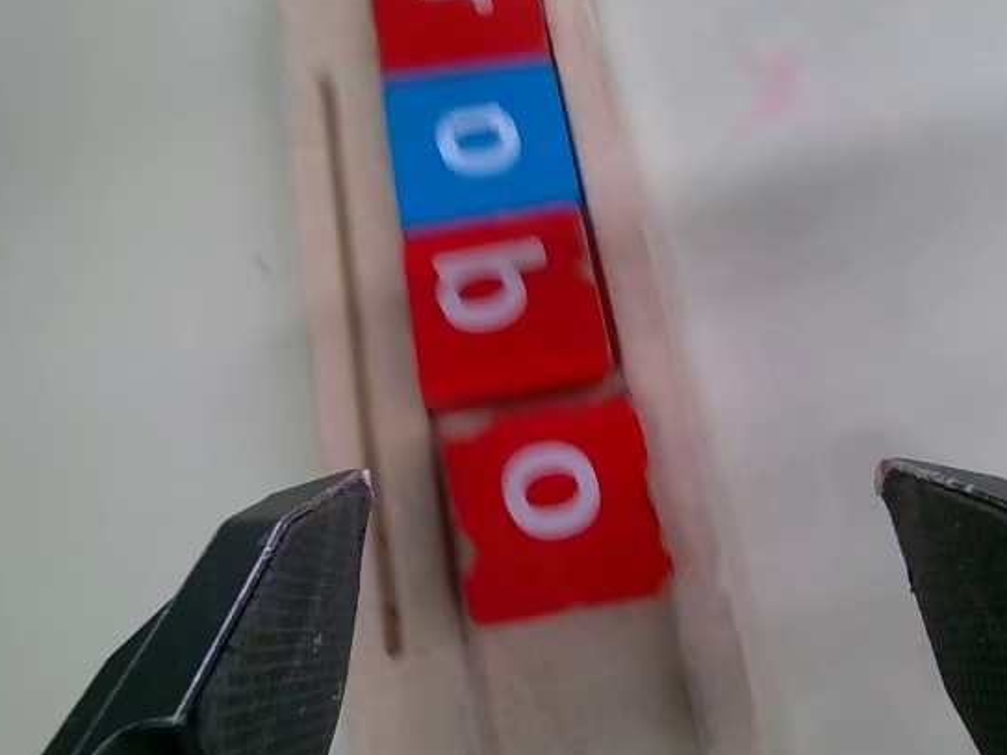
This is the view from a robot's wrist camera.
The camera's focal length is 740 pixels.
The range from the camera to the blue block at (496, 121) is 13 centimetres.
To fit around the red block at (555, 511), the fingers should spread 3 centimetres.
Side to side, the width of the blue block at (496, 121) is about 3 centimetres.
